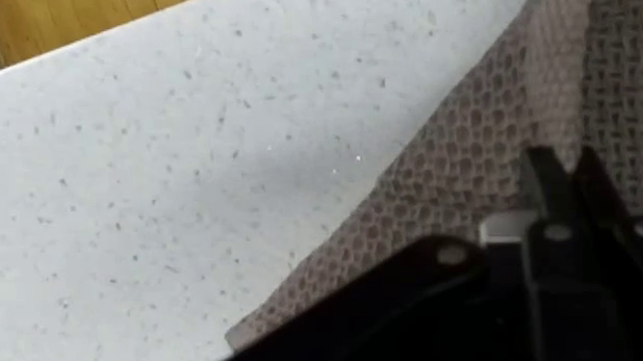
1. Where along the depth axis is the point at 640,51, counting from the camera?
17.8 centimetres
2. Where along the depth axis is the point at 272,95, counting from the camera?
25.1 centimetres
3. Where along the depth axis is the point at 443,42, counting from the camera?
21.6 centimetres
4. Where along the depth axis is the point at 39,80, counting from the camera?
29.7 centimetres
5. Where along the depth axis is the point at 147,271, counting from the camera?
30.5 centimetres
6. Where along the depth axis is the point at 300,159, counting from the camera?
25.5 centimetres
